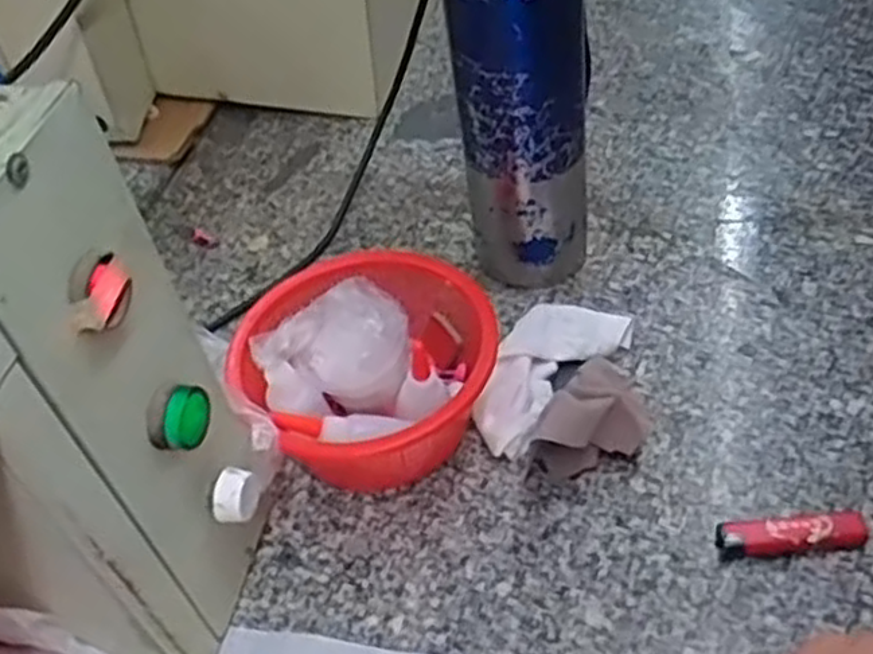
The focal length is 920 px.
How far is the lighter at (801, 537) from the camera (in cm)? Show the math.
Opposite edges: (714, 543), (869, 529)
Physical size ≈ 8.2 cm
Size in pixels = √((869 − 714)² + (543 − 529)²) = 156 px
Distance = focal length × physical size / size in pixels = 920 × 8.2 / 156 = 48.4 cm
